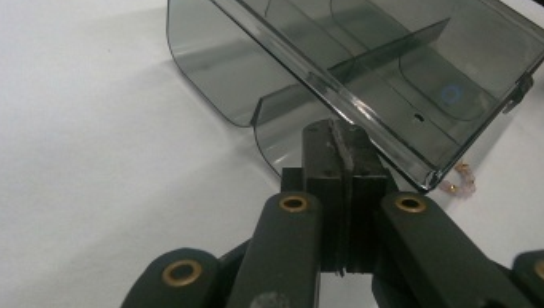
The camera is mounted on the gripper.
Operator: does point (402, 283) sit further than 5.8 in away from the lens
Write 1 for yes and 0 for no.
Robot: 0
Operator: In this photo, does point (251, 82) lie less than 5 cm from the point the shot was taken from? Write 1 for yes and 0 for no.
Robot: 0
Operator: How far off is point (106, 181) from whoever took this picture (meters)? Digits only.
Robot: 0.116
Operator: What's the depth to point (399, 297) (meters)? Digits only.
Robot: 0.068
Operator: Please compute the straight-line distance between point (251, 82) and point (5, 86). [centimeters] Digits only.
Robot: 8.7
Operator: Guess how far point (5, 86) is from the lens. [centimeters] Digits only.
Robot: 12.7
